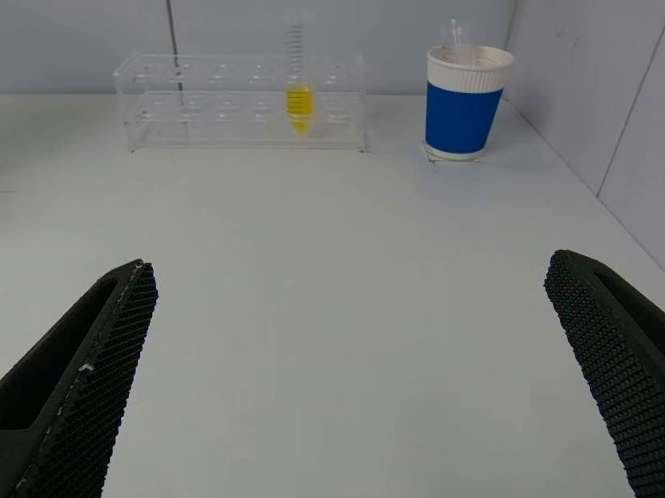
- Tell me how long the blue paper cup located at (468, 68) is, end to end.
a: 110 mm
b: 56 mm
c: 29 mm
- a
- How wide must the gripper open to fit around the blue paper cup located at (468, 68)?
a: 142 mm
b: 94 mm
c: 42 mm
d: 63 mm
- d
